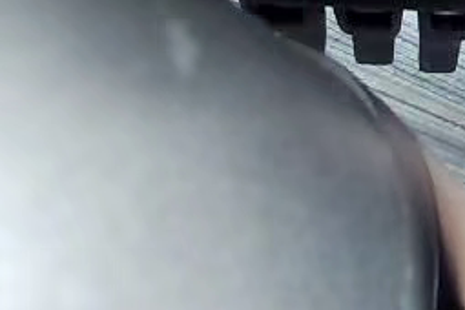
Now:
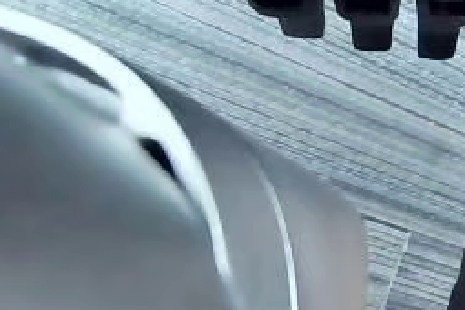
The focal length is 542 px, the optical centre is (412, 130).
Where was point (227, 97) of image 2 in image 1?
hidden
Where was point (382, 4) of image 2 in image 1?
on the gripper
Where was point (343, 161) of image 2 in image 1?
hidden
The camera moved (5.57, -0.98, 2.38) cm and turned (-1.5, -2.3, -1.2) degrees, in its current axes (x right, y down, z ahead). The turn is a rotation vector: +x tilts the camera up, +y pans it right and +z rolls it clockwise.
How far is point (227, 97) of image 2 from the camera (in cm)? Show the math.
Same point in image 1: hidden, so can't triangulate
Estimated depth ~ 49.8 cm
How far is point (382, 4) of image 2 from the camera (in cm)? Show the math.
Same point in image 1: it moves with the camera, so can't triangulate
Estimated depth ~ 11.9 cm
